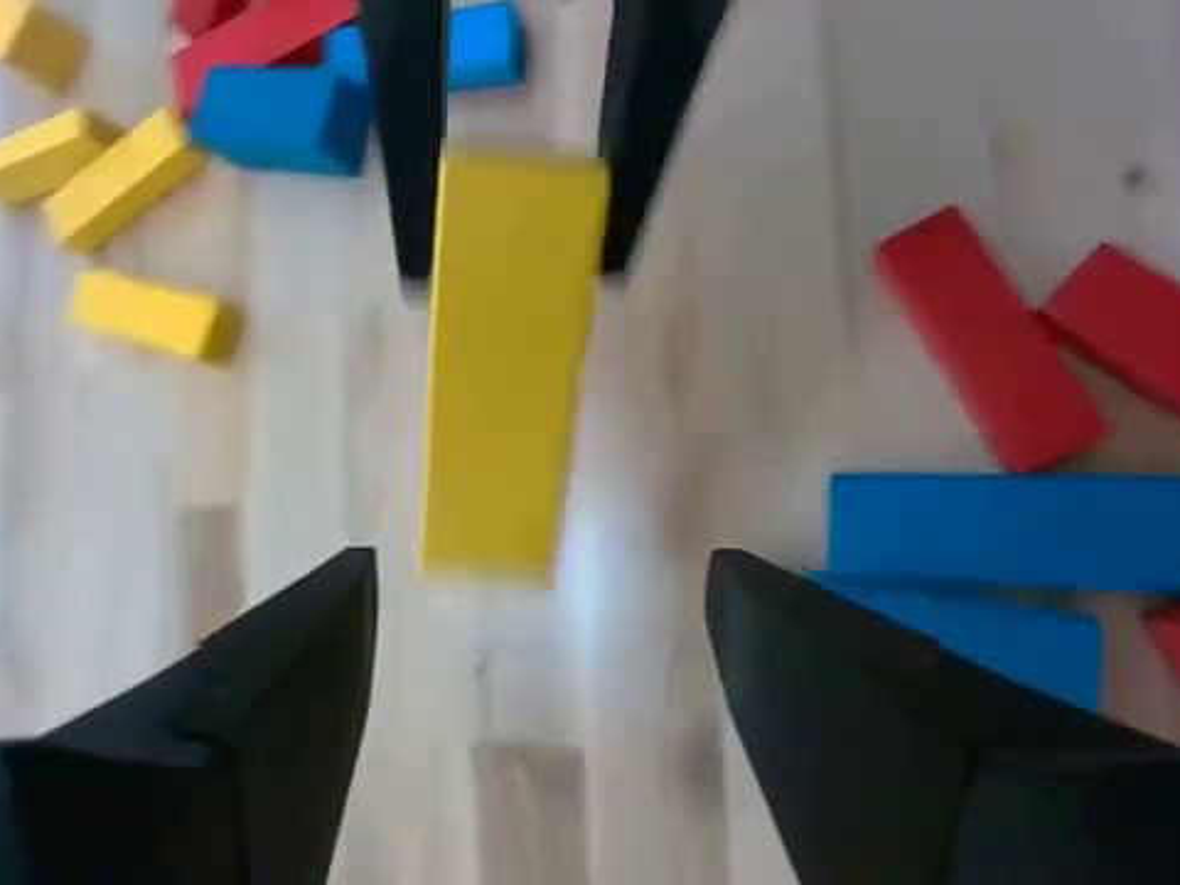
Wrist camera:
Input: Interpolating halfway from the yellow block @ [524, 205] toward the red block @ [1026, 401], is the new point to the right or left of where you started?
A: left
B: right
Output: B
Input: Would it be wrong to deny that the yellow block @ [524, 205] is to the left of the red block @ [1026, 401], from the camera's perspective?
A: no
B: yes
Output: B
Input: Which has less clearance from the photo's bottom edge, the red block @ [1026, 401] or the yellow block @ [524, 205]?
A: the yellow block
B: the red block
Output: B
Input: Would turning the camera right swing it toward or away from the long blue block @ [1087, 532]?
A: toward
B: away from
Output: A
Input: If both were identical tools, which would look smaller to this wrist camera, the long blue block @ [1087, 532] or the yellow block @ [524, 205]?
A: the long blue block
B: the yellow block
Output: A
